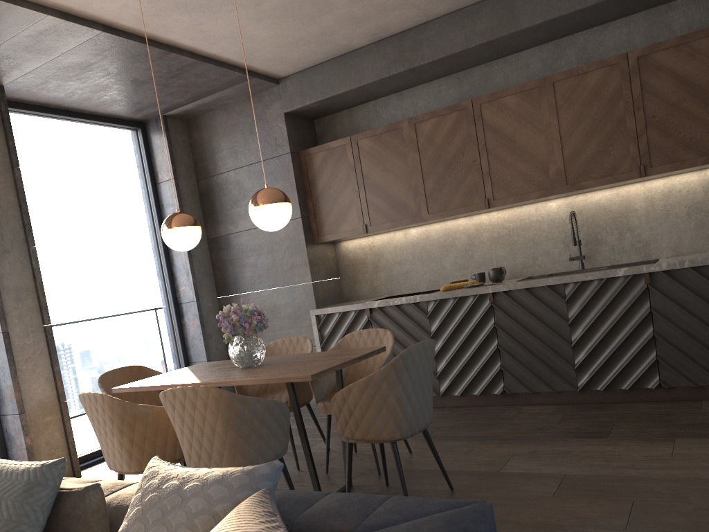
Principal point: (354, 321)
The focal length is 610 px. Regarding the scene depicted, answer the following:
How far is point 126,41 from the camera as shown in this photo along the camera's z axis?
163 inches

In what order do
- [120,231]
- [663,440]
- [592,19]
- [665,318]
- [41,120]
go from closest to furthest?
[663,440]
[665,318]
[592,19]
[41,120]
[120,231]

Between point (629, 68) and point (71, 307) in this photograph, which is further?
point (71, 307)

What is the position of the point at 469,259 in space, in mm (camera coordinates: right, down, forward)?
(1013, -550, 5374)

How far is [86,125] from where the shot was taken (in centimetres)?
546

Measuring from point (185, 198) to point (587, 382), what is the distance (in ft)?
13.4

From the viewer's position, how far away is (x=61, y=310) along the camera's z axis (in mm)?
5088

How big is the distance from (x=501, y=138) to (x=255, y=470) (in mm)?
3852

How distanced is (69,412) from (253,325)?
2.48 meters

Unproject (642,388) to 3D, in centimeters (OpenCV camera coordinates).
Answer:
(202, 47, 430)

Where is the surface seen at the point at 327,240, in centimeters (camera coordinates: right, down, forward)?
(-25, -75, 567)

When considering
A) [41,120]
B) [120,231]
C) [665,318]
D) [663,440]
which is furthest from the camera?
[120,231]

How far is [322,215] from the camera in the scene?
5.66 m

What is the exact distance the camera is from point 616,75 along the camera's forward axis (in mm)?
4279

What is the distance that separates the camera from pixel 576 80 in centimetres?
441

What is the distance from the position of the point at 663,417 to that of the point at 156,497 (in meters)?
3.33

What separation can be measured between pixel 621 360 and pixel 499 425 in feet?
3.23

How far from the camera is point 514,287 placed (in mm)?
4609

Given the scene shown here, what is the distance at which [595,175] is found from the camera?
14.6ft

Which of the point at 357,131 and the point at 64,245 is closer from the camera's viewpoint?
the point at 64,245

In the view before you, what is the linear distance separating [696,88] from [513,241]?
1682mm

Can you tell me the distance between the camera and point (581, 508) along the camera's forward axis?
9.07ft

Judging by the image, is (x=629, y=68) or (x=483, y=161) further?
(x=483, y=161)
